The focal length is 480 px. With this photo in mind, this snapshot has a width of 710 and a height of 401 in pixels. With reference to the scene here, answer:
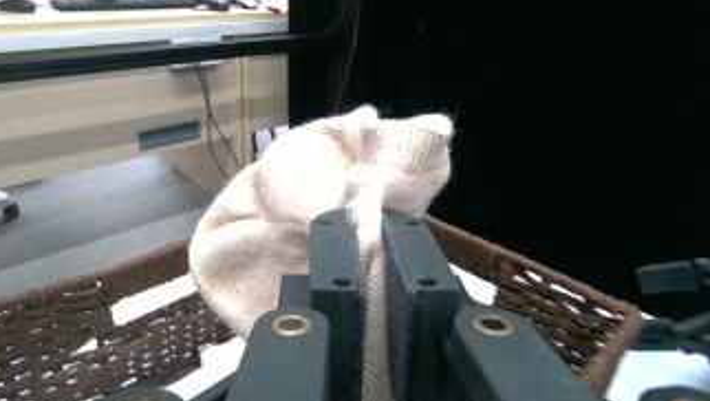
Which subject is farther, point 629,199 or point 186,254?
point 629,199

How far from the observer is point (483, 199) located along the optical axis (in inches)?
59.46

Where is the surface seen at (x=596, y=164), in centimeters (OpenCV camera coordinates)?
(59.5, -8.8, 124.3)

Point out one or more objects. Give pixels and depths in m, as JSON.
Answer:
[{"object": "sock", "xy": [323, 190], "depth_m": 0.129}]

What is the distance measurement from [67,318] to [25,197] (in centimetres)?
191.1

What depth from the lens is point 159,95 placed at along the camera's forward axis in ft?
4.89

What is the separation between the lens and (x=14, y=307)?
0.882ft

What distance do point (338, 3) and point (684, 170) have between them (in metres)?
1.02

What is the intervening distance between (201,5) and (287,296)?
177.9 centimetres

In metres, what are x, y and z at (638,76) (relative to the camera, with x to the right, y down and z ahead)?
(0.631, -0.277, 1.136)

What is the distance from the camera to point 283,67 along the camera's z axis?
179.4cm

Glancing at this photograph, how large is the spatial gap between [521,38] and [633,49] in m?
0.27

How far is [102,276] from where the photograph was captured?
0.999 feet

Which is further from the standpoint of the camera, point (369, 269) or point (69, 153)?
point (69, 153)

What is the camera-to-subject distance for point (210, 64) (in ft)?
5.12

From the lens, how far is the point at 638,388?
1.363 ft

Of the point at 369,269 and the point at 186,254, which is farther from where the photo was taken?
the point at 186,254

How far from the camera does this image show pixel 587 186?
1274 millimetres
